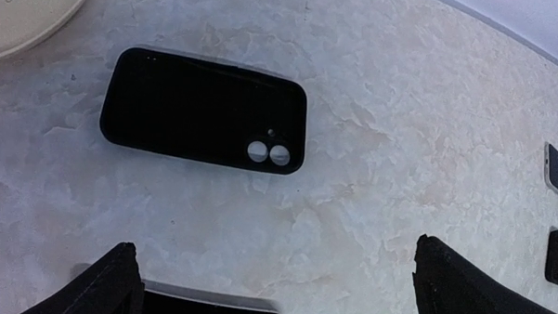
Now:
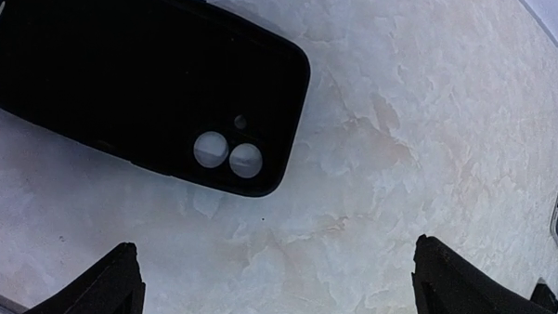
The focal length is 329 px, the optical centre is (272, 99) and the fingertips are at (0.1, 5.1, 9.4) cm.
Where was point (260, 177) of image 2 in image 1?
[290, 163]
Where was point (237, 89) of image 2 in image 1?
[265, 114]
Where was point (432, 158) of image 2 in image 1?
[406, 139]
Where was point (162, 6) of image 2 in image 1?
[211, 74]
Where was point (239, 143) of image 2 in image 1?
[273, 145]
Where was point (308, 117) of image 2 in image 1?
[312, 125]
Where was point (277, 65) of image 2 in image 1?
[285, 96]
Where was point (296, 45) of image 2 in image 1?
[294, 82]
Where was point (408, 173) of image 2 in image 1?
[390, 151]
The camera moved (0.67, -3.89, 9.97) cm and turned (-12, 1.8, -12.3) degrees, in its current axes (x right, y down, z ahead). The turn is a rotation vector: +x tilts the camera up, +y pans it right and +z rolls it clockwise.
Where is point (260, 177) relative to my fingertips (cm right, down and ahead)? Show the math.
In image 1: (290, 163)
Lens distortion: small
Corrected for the turn = (290, 163) rotated by (12, -1.8, 12.3) degrees = (273, 95)
Shift in y = 95 - 177 = -82 px
Pixels from centre = 95 - 99 = -4 px
Depth = (focal length * move down - pixels from centre * move ahead) / shift = (329 * (-3.89) - (-4) * 9.97) / (-82) = (-1279.81 - (-39.88)) / (-82) = -1239.93 / (-82) = 15.1 cm
Right of the camera = (x - centre x) * depth / focal length = (260 - 272) * 15.1 / 329 = -0.6 cm
Down from the camera = (y - centre y) * depth / focal length = (177 - 99) * 15.1 / 329 = 3.6 cm
From the fingertips = (right, down, depth) - fingertips = (-0.6, 3.6, 15.1) - (0.1, 5.1, 9.4) = (-0.7, -1.5, 5.7) cm
Would the fingertips close on that exact spot? no
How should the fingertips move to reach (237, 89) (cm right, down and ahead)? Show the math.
In image 1: (265, 114)
Lens distortion: small
Corrected for the turn = (265, 114) rotated by (12, -1.8, 12.3) degrees = (259, 42)
Shift in y = 42 - 89 = -47 px
Pixels from centre = 42 - 99 = -57 px
Depth = (focal length * move down - pixels from centre * move ahead) / shift = (329 * (-3.89) - (-57) * 9.97) / (-47) = (-1279.81 - (-568.29)) / (-47) = -711.52 / (-47) = 15.1 cm
Right of the camera = (x - centre x) * depth / focal length = (237 - 272) * 15.1 / 329 = -1.6 cm
Down from the camera = (y - centre y) * depth / focal length = (89 - 99) * 15.1 / 329 = -0.5 cm
From the fingertips = (right, down, depth) - fingertips = (-1.6, -0.5, 15.1) - (0.1, 5.1, 9.4) = (-1.7, -5.6, 5.7) cm
Would the fingertips close on that exact spot? no
